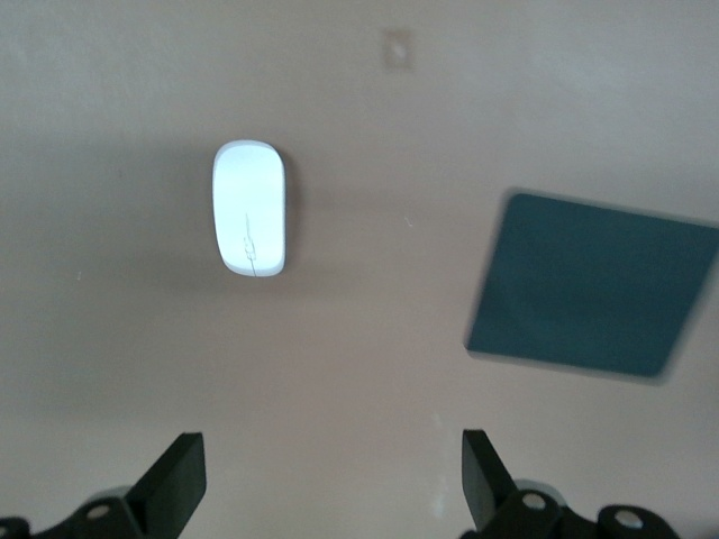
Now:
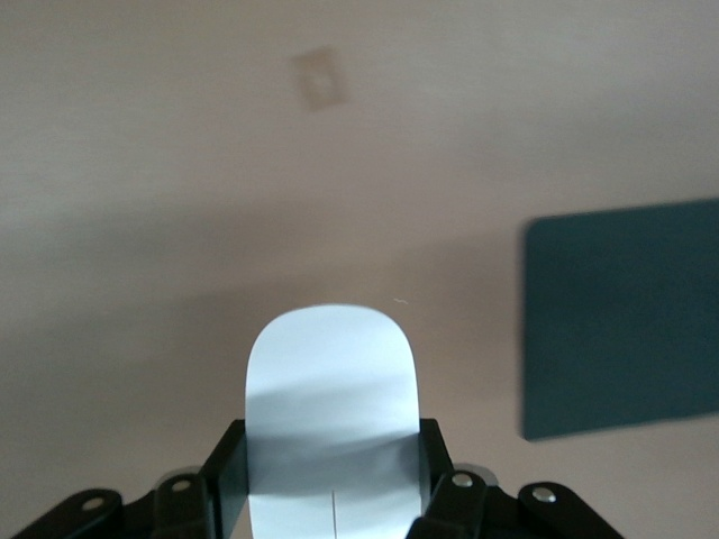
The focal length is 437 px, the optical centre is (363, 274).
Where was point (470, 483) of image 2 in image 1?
on the gripper
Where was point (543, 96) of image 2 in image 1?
[546, 103]
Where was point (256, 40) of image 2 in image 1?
[363, 11]
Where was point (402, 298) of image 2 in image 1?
[410, 219]
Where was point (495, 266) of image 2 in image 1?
[481, 215]
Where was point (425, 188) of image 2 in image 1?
[447, 145]
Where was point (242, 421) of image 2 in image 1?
on the gripper
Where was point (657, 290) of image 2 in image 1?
[591, 267]
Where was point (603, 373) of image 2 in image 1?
[536, 317]
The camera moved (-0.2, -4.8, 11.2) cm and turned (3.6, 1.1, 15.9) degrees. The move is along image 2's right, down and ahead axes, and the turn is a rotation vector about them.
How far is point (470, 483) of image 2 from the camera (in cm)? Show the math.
Same point in image 1: it moves with the camera, so can't triangulate
Depth by eye ≈ 11.1 cm
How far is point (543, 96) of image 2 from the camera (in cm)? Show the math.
Same point in image 1: (546, 103)
Lens distortion: small
Corrected for the turn = (546, 103) rotated by (-3.6, -1.1, -15.9) degrees = (484, 94)
Shift in x = 484 − 543 = -59 px
Pixels from centre = 484 − 363 = 121 px
Depth = (focal length × move right − pixels from centre × move ahead) ÷ shift = (437 × (-0.2) − 121 × 11.2) ÷ (-59) = (-87.4 − 1355.2) ÷ (-59) = -1442.6 ÷ (-59) = 24.5 cm
